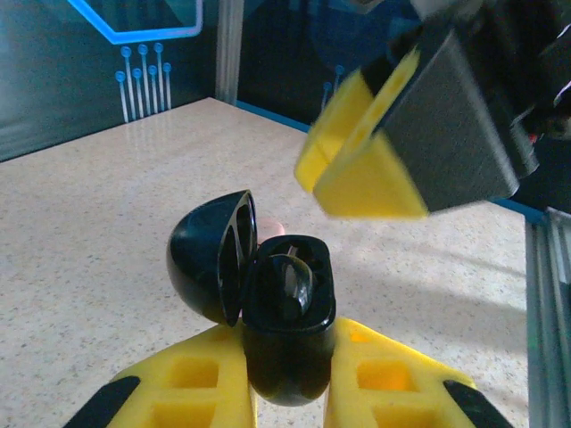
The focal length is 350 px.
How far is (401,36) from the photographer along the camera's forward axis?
0.521 ft

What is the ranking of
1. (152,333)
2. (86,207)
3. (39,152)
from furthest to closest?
(39,152), (86,207), (152,333)

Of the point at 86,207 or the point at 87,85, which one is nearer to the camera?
the point at 86,207

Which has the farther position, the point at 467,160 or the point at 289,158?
the point at 289,158

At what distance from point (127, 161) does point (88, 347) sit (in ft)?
1.08

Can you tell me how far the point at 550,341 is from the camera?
15.33 inches

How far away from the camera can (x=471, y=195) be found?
0.12 m

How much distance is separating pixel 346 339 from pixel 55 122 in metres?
0.63

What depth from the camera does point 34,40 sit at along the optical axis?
0.48m

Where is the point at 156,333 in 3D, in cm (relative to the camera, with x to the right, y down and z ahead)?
(-11.9, 11.1, 31.9)

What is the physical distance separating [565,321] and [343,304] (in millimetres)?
276

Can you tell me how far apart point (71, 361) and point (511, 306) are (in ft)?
1.53

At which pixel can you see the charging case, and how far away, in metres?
(287, 334), 0.065 metres

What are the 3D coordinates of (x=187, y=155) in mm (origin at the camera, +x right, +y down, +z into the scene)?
(-167, -99, 593)

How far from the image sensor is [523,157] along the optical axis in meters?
0.12

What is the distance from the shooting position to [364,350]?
70 mm

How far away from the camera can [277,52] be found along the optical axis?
0.76 m

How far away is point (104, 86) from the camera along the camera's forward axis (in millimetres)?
596
